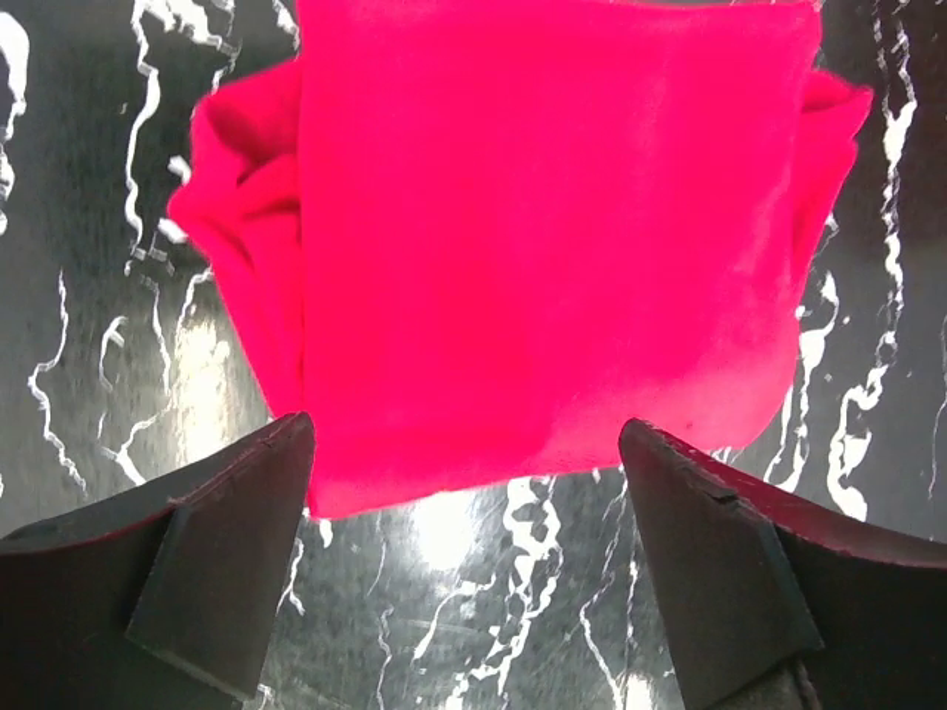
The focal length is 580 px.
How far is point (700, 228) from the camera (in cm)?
22.3
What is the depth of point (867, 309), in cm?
28.2
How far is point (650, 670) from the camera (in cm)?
28.4
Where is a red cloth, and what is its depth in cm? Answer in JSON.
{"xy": [497, 230], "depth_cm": 20.5}
